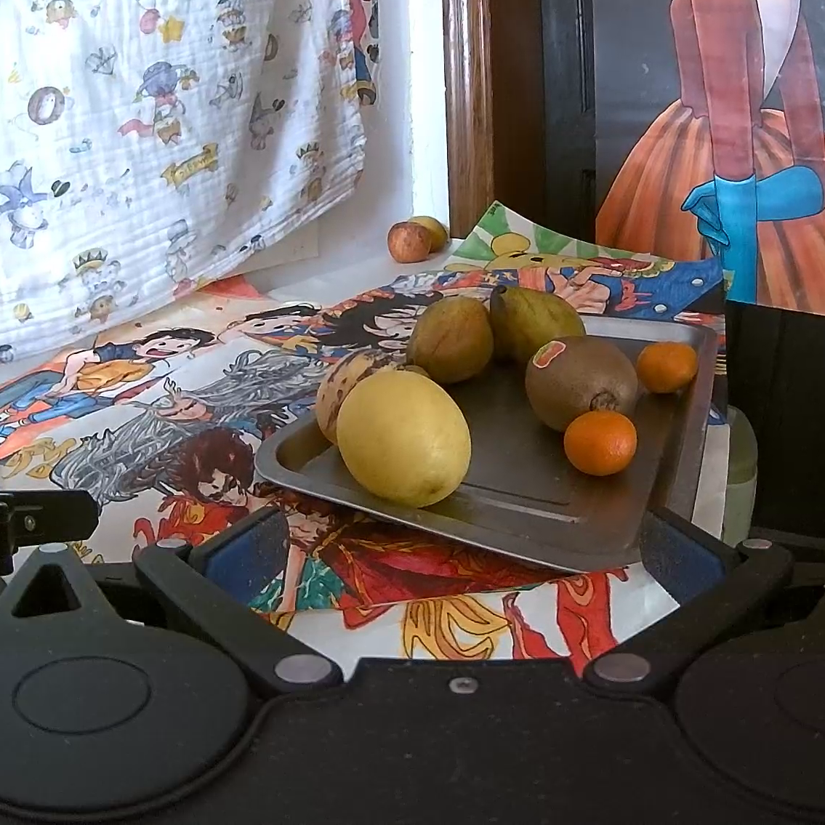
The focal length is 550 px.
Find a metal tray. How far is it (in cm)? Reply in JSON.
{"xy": [524, 504], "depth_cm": 23.2}
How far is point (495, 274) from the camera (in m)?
0.58
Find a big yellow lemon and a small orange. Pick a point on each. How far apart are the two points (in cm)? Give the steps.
Big yellow lemon: pixel (403, 436), depth: about 21.1 cm
Small orange: pixel (601, 439), depth: about 23.8 cm
Offset across the image: about 8.5 cm
Depth offset = 23.8 - 21.1 = 2.7 cm
Total distance = sqrt(offset across the image^2 + depth offset^2) = sqrt(8.5^2 + 2.7^2) = 8.9 cm
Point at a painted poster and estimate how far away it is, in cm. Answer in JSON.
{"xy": [758, 72], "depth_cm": 69.6}
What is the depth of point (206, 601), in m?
0.07
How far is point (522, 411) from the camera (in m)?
0.32
